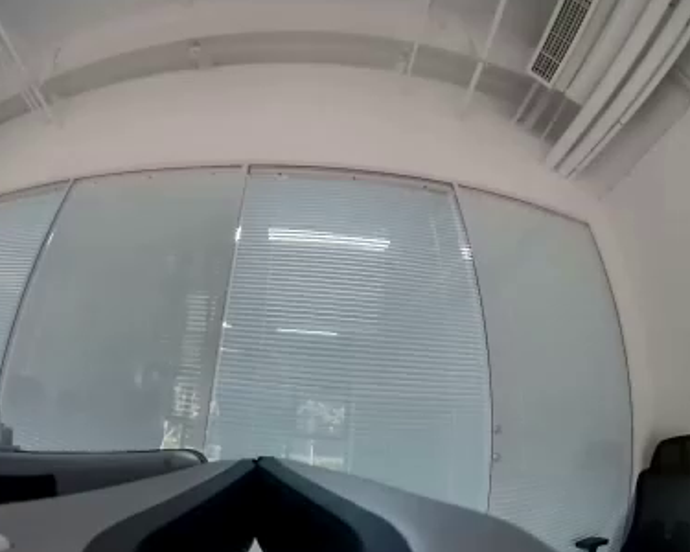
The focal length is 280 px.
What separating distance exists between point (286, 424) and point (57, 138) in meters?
2.404

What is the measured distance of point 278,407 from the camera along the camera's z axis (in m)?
0.888

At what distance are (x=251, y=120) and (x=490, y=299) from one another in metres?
1.555

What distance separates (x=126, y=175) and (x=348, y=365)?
1.502m

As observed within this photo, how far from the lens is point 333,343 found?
1.039m

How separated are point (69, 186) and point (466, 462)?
242.1 cm

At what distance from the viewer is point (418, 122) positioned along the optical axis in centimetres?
176.0

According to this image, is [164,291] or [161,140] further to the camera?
[161,140]

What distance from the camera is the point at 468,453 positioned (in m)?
0.972

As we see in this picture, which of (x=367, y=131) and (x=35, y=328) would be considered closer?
(x=35, y=328)

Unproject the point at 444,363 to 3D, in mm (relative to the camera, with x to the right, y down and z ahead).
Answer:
(409, 334, 1113)

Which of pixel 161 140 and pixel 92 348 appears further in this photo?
pixel 161 140

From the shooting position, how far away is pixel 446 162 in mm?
1627

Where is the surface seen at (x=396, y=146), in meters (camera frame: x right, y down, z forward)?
(0.311, -0.726, 1.597)

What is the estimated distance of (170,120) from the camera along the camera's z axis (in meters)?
1.417

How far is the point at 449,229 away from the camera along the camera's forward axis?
142.3cm

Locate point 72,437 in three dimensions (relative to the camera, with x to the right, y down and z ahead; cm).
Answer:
(-103.2, 62.1, 62.3)

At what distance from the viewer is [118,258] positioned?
99.1 cm

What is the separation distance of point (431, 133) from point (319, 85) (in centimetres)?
78.3

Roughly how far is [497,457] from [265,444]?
0.925m

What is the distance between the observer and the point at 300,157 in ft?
4.637
